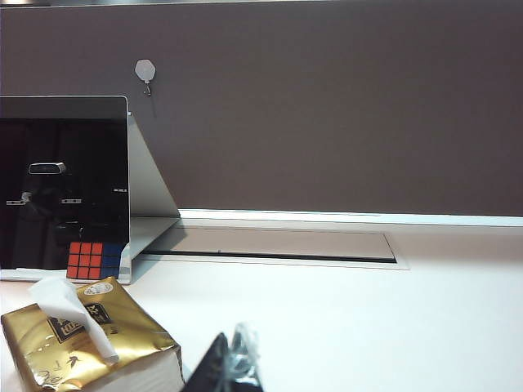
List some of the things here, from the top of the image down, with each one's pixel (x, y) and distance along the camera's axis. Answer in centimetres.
white wall hook: [145, 69]; 57.2 cm
silver monitor: [84, 192]; 46.3 cm
rubik's cube: [87, 260]; 46.9 cm
gold tissue pack: [49, 354]; 26.5 cm

